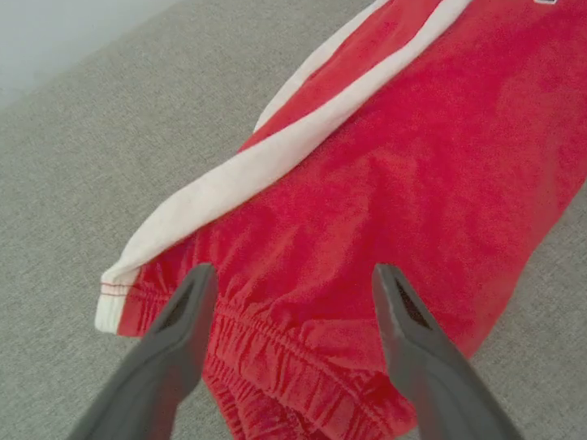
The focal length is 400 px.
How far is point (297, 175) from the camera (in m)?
0.185
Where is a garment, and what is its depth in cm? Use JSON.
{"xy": [411, 165], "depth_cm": 18.2}
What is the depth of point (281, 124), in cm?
19.4
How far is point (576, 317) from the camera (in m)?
0.169
